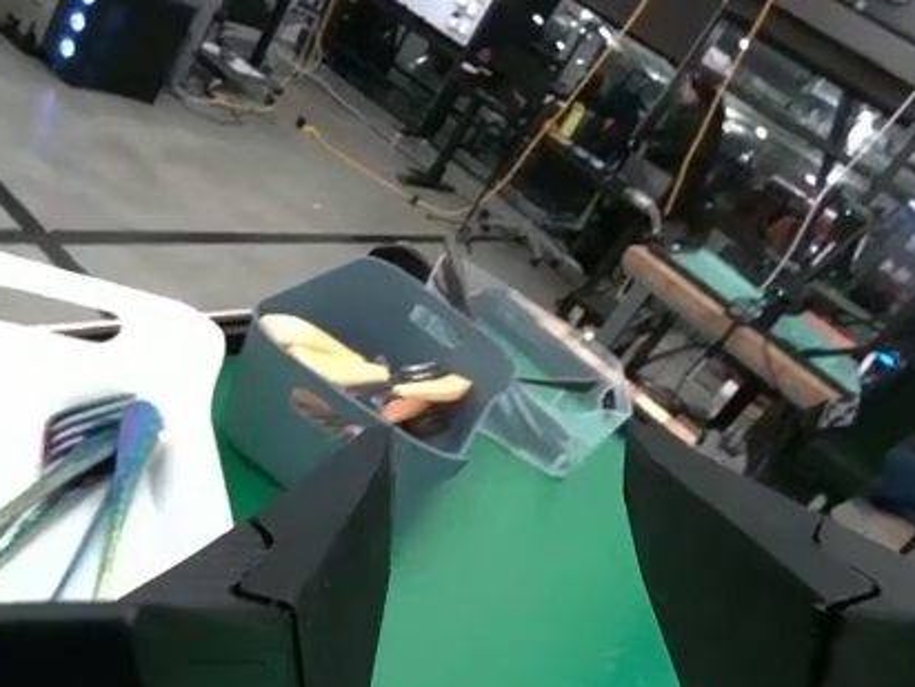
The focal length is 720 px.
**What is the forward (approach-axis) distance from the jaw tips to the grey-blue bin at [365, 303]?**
about 398 millimeters

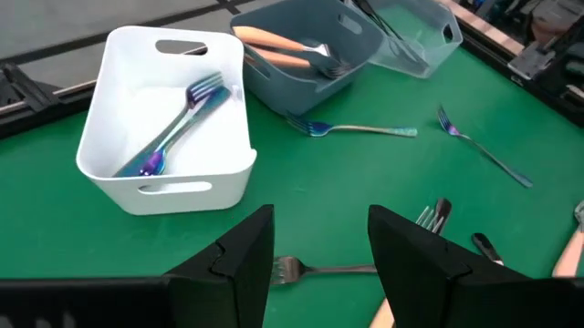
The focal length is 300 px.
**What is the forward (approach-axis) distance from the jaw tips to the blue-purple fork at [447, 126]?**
about 365 millimeters

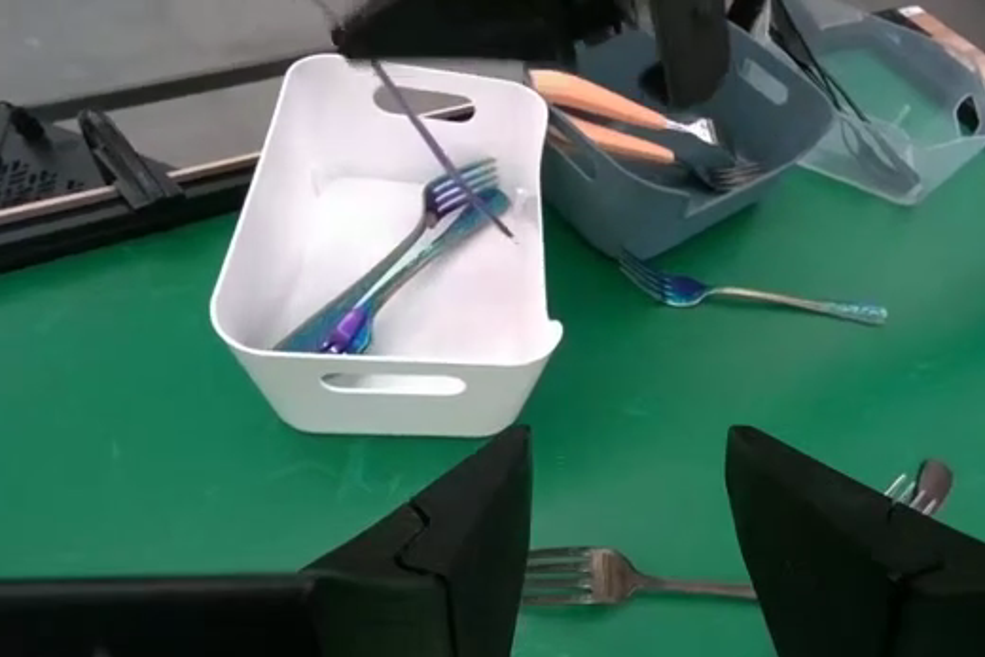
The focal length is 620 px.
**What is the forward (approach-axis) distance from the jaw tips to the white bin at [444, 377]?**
about 140 millimeters

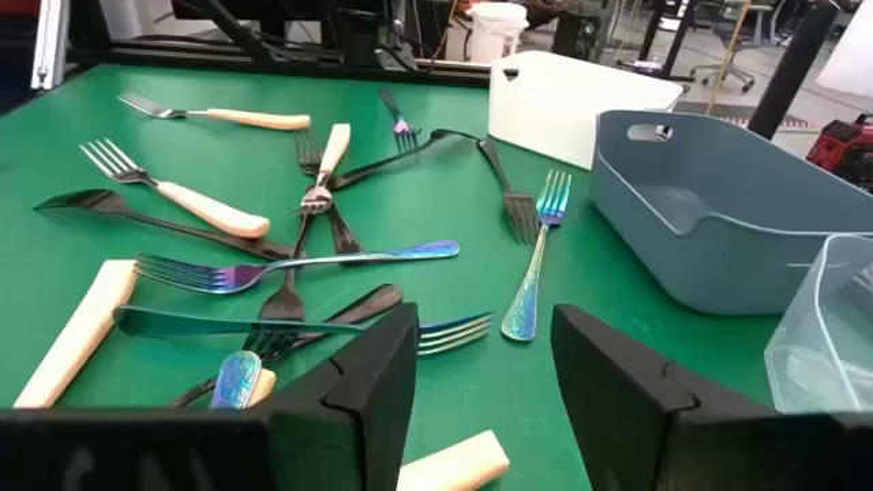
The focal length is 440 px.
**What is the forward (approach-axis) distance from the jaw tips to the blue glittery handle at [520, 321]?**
about 140 millimeters

